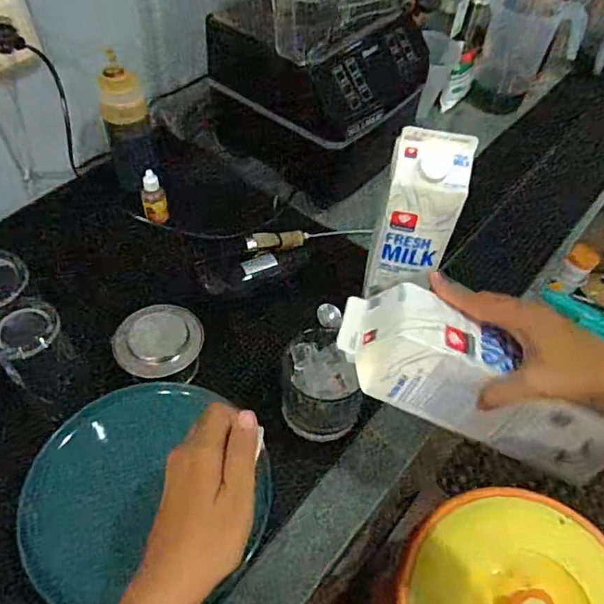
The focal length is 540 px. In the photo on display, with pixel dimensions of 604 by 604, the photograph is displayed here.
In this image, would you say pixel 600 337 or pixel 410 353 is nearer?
pixel 410 353

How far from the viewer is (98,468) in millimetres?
493

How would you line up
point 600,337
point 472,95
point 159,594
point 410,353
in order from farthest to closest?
point 600,337, point 472,95, point 410,353, point 159,594

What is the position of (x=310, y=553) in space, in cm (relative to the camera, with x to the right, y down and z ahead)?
(0.8, 24.0, 50.5)

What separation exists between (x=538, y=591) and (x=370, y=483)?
10.07 inches

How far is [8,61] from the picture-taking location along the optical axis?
2.075ft

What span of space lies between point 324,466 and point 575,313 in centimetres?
121.2

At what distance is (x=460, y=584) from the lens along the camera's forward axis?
2.054 feet

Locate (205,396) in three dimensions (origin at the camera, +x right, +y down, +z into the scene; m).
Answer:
(-0.098, 0.097, 0.544)

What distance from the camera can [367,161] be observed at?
0.772 meters

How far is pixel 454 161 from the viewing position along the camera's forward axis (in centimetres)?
50.8

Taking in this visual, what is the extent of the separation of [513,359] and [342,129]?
1.306 ft

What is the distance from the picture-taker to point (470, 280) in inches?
47.78

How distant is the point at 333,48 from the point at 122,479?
21.14 inches

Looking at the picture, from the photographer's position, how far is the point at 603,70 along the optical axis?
1014mm

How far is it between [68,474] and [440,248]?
0.424m

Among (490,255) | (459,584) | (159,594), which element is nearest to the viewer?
(159,594)

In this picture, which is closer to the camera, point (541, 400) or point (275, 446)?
point (541, 400)

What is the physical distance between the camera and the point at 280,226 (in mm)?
792

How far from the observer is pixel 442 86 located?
3.116 feet

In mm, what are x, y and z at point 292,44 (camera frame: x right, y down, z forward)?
(-11, -305, 647)

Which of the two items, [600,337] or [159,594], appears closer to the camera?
[159,594]

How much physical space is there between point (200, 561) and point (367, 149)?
60.5cm
